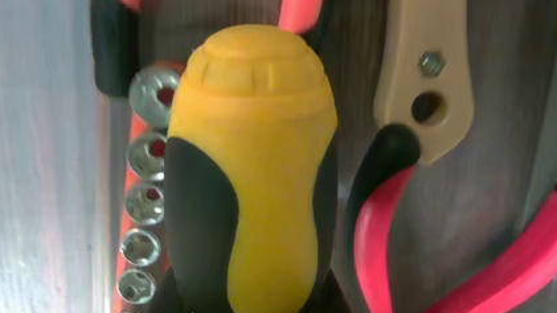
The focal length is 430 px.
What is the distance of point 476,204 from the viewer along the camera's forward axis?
157 mm

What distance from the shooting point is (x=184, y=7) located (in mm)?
130

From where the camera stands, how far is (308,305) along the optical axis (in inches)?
2.99

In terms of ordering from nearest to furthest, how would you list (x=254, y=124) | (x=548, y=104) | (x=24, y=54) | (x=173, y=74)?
(x=254, y=124) → (x=173, y=74) → (x=24, y=54) → (x=548, y=104)

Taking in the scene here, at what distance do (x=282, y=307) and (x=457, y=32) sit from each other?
9.7 centimetres

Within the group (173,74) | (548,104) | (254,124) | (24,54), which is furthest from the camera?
(548,104)

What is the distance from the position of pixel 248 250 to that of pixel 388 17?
89mm

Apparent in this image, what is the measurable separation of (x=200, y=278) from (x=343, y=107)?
87mm

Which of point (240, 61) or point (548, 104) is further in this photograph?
point (548, 104)

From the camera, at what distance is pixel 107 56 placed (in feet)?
0.381

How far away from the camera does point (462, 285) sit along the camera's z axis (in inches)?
6.09

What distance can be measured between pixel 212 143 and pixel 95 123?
0.289ft

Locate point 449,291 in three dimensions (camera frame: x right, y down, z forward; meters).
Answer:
(0.062, 0.049, 0.164)

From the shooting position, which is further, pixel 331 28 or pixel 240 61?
pixel 331 28

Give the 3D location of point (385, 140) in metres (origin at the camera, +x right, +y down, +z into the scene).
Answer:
(0.030, -0.005, 0.124)

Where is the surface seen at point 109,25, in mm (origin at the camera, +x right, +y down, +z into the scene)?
(-47, -36, 114)

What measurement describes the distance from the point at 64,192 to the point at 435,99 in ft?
0.405

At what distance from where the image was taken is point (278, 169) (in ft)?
0.213

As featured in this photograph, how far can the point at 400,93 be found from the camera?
5.04 inches

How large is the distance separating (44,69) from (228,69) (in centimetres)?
9.4

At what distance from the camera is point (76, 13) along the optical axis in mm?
128

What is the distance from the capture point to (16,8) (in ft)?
0.413
